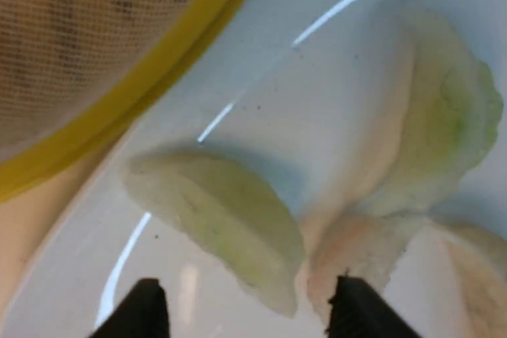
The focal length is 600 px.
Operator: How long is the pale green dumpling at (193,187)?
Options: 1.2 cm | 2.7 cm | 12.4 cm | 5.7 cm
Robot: 5.7 cm
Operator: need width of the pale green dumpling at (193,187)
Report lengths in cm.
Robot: 2.9 cm
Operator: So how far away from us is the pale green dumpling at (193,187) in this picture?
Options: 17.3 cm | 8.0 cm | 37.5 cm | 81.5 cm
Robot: 17.3 cm
